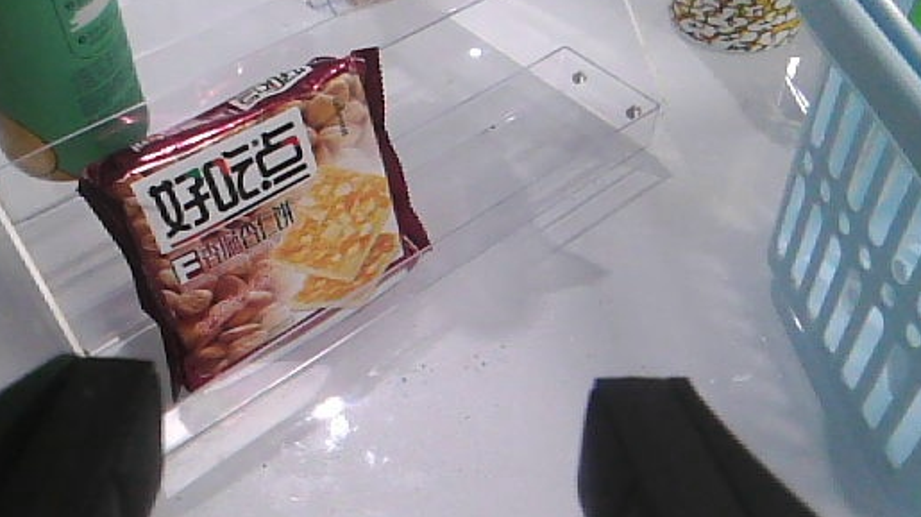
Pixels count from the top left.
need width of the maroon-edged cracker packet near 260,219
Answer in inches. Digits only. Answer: 5.2
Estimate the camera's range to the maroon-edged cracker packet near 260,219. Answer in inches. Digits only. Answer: 15.1
